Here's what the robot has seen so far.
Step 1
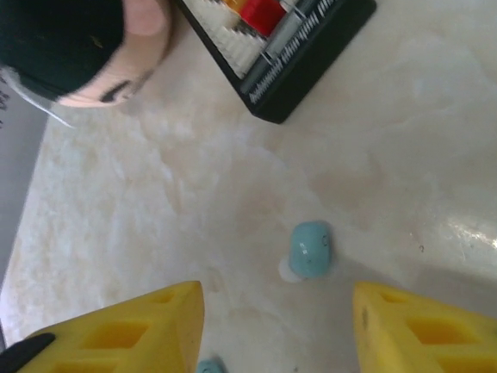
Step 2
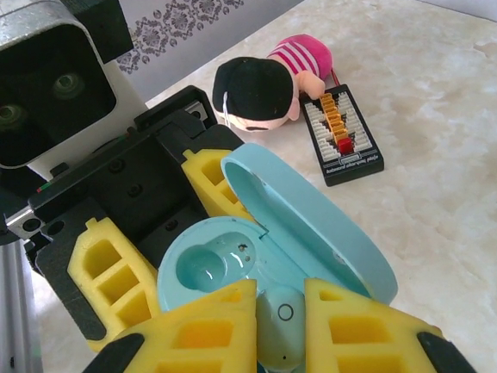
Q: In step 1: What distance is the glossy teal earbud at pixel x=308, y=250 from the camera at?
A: approx. 13 centimeters
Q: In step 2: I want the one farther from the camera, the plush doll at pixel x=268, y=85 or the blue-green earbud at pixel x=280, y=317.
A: the plush doll
